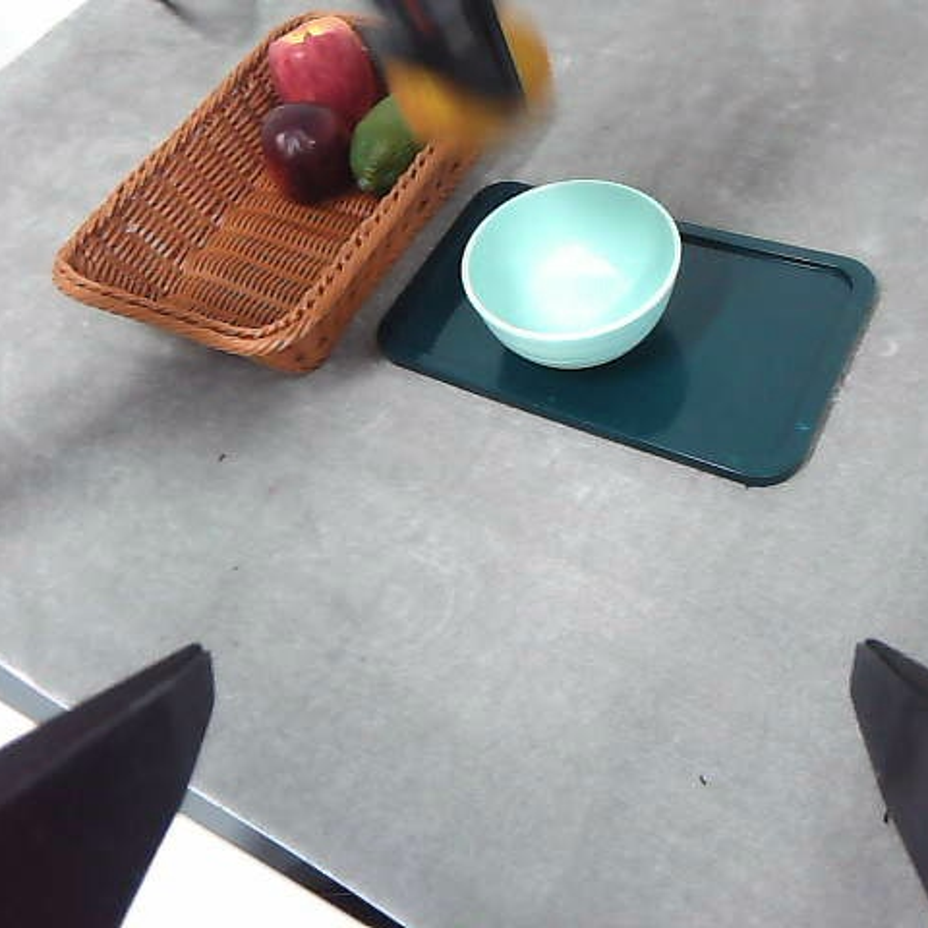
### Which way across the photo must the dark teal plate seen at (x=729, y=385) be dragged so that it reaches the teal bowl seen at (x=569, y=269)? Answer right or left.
left

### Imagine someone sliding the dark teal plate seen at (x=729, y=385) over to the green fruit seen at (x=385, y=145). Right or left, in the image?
left

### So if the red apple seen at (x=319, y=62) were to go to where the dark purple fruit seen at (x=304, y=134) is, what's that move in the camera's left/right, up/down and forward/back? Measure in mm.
left by 4 mm / down by 57 mm / back by 26 mm

